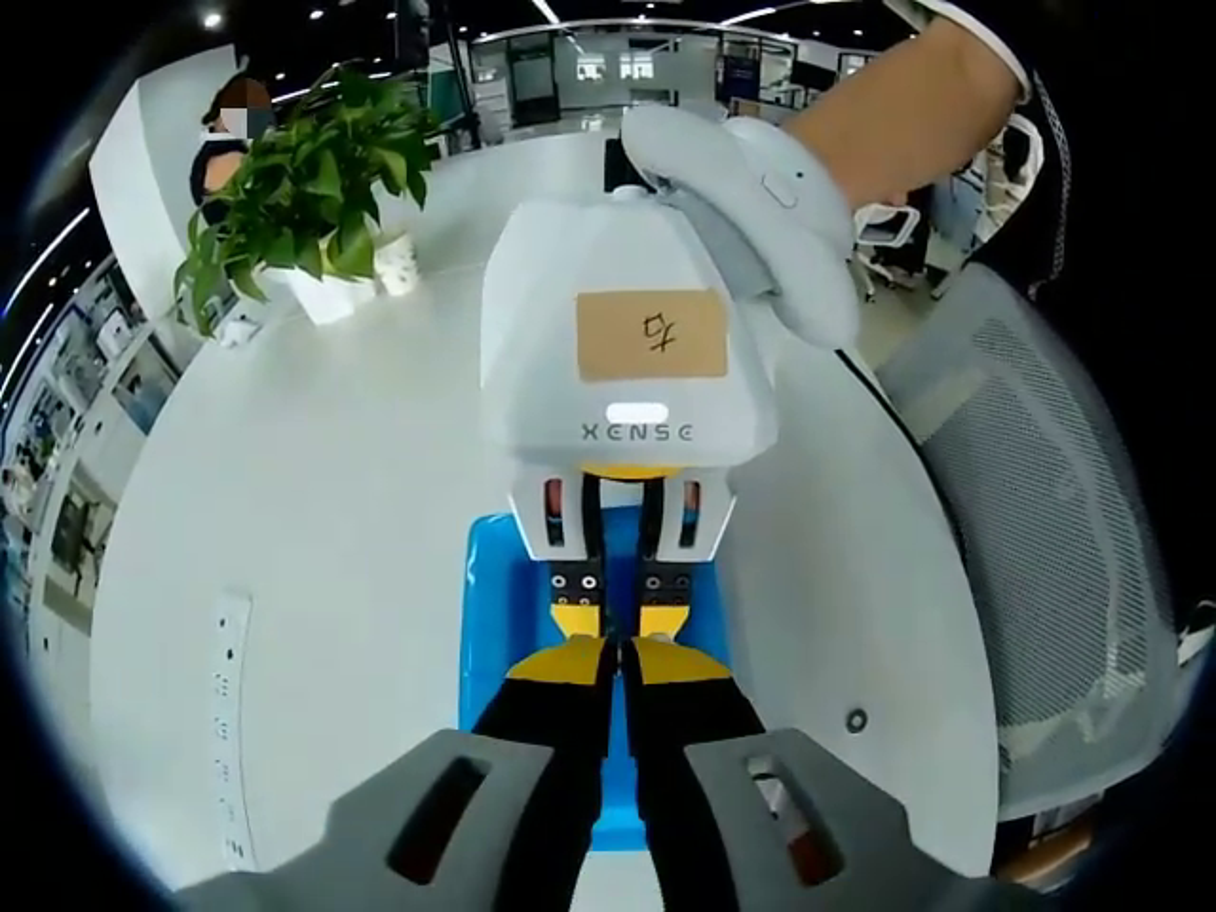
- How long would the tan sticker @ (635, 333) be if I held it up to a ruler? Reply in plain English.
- Estimated 26 millimetres.
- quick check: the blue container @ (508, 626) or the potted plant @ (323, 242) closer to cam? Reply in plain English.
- The blue container is closer.
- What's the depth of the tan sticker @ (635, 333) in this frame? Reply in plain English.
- Its depth is about 65 millimetres.
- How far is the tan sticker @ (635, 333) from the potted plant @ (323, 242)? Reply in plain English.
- Looks like 488 millimetres.
